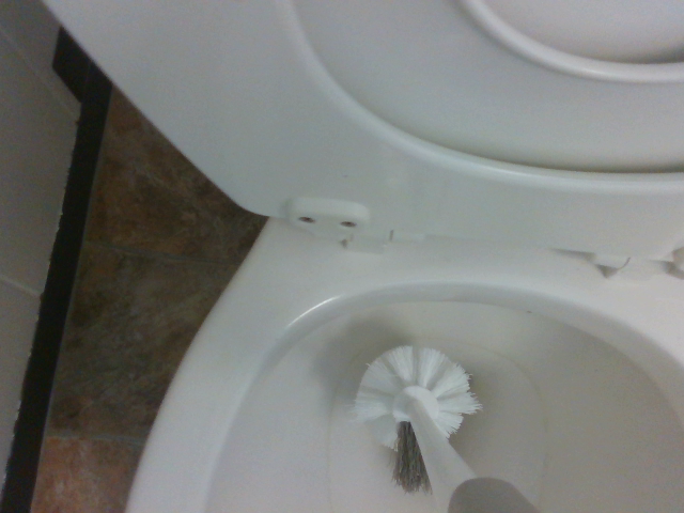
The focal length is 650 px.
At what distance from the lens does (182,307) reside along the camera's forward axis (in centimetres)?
68.6

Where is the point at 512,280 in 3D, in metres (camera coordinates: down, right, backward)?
(0.016, 0.092, -0.356)

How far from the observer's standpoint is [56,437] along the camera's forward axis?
64.5 cm

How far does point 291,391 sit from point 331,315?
8.7 centimetres

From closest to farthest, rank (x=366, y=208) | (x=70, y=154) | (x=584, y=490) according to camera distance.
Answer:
(x=366, y=208)
(x=584, y=490)
(x=70, y=154)

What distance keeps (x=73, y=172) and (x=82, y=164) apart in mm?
18

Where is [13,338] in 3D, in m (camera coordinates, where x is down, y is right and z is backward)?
(0.075, -0.284, -0.565)

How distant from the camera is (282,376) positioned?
1.289ft

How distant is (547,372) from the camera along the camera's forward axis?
19.18 inches

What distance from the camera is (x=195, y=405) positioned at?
0.322 m

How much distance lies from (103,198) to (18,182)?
14.0 centimetres

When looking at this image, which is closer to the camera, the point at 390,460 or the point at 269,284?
the point at 269,284

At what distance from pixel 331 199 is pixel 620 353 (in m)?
0.231

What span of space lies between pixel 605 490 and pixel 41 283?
0.501m

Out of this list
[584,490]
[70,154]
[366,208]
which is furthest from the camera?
[70,154]

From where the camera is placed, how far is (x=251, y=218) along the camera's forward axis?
0.711m

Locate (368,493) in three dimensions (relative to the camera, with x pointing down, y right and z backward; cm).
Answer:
(18.0, 1.8, -48.5)

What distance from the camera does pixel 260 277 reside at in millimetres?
337

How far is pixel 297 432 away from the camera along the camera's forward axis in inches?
17.37

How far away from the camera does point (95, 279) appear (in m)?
0.680

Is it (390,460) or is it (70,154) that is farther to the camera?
(70,154)

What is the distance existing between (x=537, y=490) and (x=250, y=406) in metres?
0.249

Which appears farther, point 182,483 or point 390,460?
point 390,460
